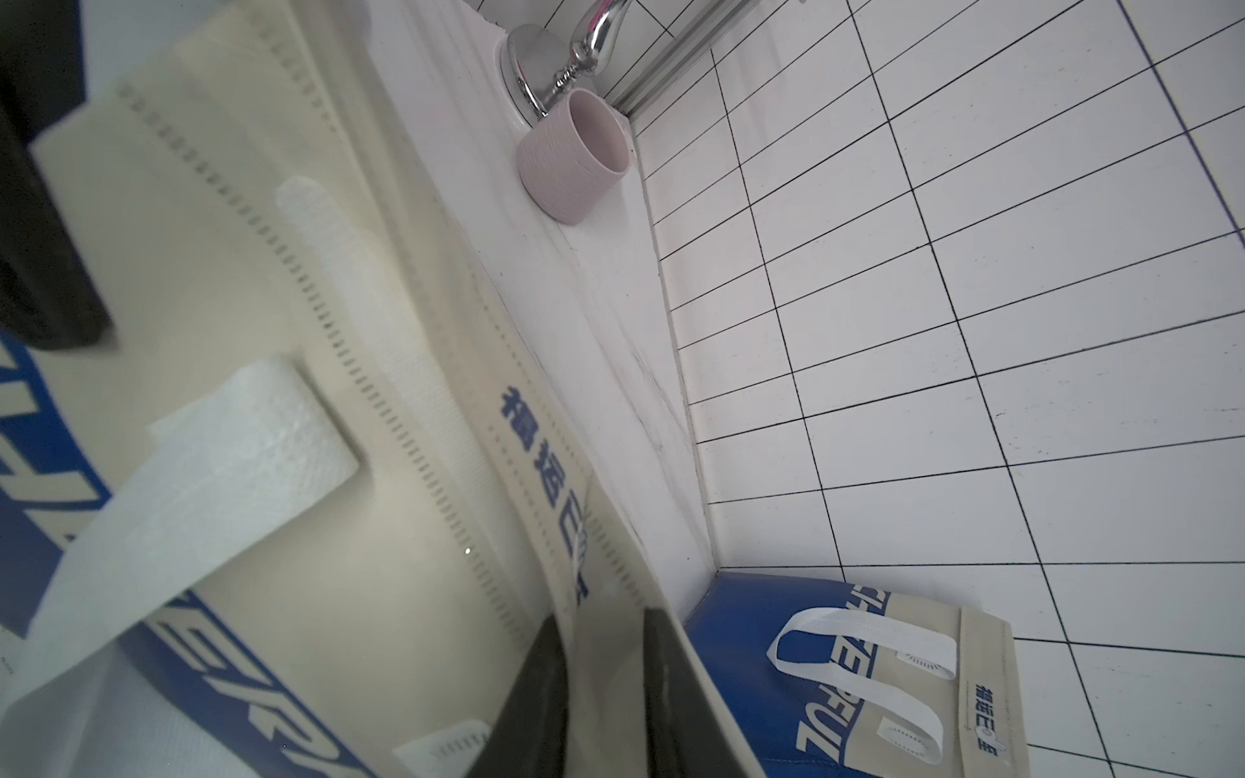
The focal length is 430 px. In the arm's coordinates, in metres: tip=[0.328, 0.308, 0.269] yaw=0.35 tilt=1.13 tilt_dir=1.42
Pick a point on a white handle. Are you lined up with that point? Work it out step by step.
White handle: pixel (845, 622)
Going straight down, the gripper lands at: (608, 636)
Offset right in the image ≈ 0.368 m
Offset up in the image ≈ 0.001 m
Image right, in the arm's axes = (cos(yaw), sin(yaw)) = (cos(0.35), sin(0.35)) = (0.939, 0.343)
Image up, in the arm's axes = (-sin(yaw), cos(yaw)) = (-0.343, 0.939)
Move = offset right * image right + offset up * image up = 0.368 * (0.939, 0.343) + 0.001 * (-0.343, 0.939) = (0.345, 0.127) m
Goal = tip + move = (0.328, 0.308) + (0.345, 0.127) = (0.673, 0.435) m
Length of the move = sqrt(0.345^2 + 0.127^2) = 0.368 m
Lined up (within 0.02 m)? 0.368 >= 0.02, so no
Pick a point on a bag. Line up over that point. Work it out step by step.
Bag: pixel (866, 682)
Going straight down, the gripper lands at: (608, 636)
Offset right in the image ≈ 0.333 m
Offset up in the image ≈ -0.035 m
Image right, in the arm's axes = (cos(yaw), sin(yaw)) = (cos(0.35), sin(0.35)) = (0.939, 0.343)
Image up, in the arm's axes = (-sin(yaw), cos(yaw)) = (-0.343, 0.939)
Move = offset right * image right + offset up * image up = 0.333 * (0.939, 0.343) + (-0.035) * (-0.343, 0.939) = (0.325, 0.081) m
Goal = tip + move = (0.328, 0.308) + (0.325, 0.081) = (0.653, 0.389) m
Length of the move = sqrt(0.325^2 + 0.081^2) = 0.335 m
Lined up before moving (within 0.02 m)? 0.335 >= 0.02, so no
